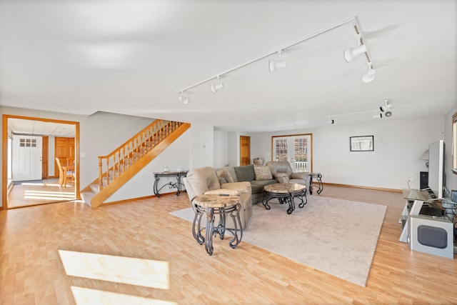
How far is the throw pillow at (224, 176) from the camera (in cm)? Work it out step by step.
Endpoints: (216, 171), (233, 181)
Actual span ≈ 42.8 cm
Span in pixels = √((233 − 216)² + (181 − 171)²) = 20 px
Focal length ≈ 200 px
Depth = focal length × actual span ÷ span in pixels = 200 × 42.8 ÷ 20 = 428.0 cm
